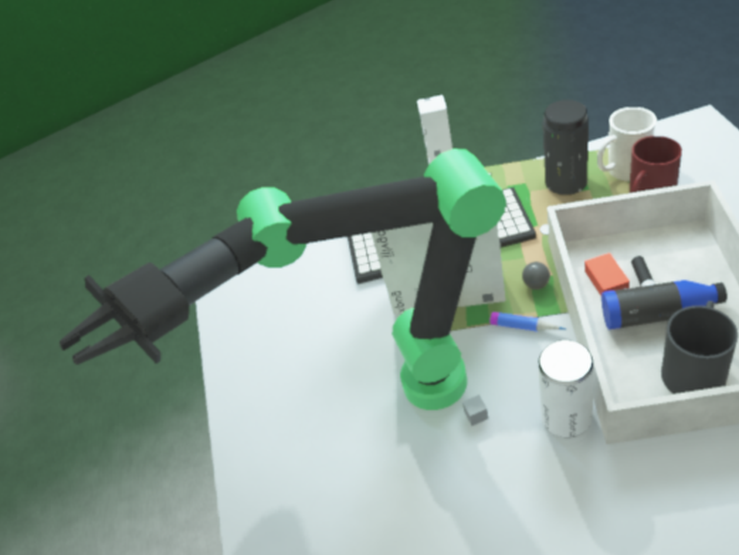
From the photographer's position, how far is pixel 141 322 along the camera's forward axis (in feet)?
2.52

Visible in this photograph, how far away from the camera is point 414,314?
0.89m

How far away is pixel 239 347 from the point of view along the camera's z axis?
1126mm

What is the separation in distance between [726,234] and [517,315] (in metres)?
0.34

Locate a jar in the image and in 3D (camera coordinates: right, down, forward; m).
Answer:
(566, 146), at (0.318, -0.211, 1.136)

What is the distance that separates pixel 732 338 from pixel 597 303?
0.22 metres

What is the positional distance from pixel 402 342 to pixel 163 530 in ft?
4.27

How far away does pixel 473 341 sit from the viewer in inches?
40.79

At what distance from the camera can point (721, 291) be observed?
94.6 cm

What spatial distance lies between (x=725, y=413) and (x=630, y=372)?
0.14 meters

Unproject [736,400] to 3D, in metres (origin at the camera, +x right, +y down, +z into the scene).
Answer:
(0.440, 0.148, 0.814)

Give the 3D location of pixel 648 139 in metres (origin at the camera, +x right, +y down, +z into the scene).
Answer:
(0.453, -0.224, 1.128)

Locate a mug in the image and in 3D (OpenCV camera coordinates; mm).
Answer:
[654, 173], at (446, -163, 1086)

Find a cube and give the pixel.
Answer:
(475,410)

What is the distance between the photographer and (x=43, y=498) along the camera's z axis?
6.876ft

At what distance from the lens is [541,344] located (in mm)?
1006

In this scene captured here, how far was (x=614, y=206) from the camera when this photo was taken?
108.0cm
